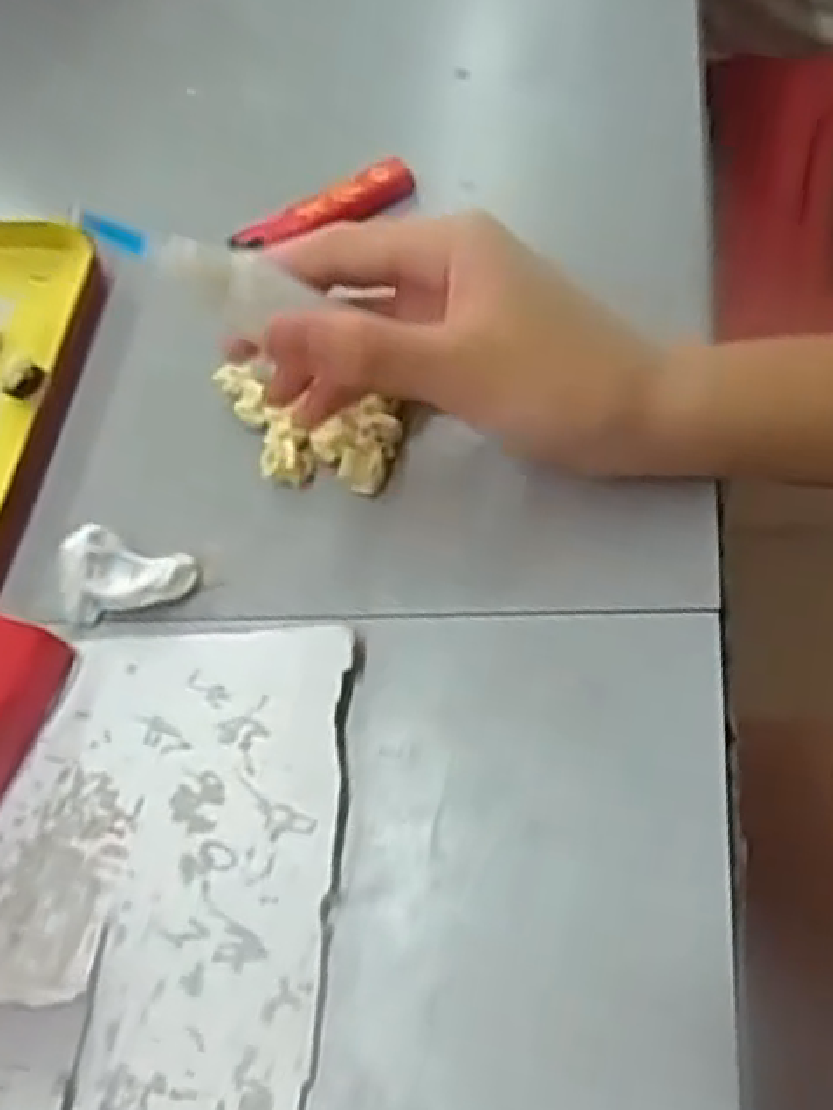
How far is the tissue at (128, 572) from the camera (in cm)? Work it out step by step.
Endpoints: (58, 573), (201, 573)
Actual span ≈ 4.8 cm
Apparent span = 201 - 58 = 143 px
Focal length ≈ 1160 px
Depth = focal length · actual span / apparent span = 1160 · 4.8 / 143 = 38.9 cm
